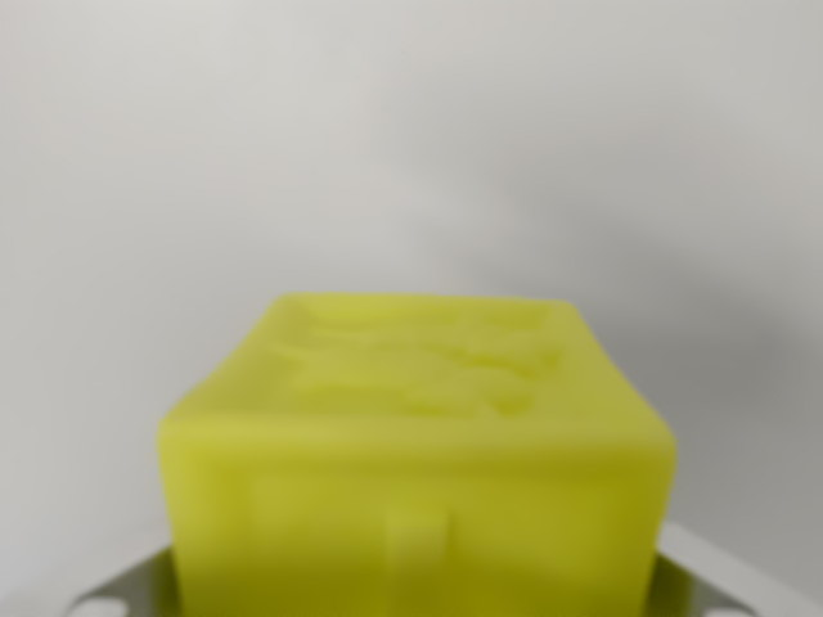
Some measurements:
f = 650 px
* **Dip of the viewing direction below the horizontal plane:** 75 degrees
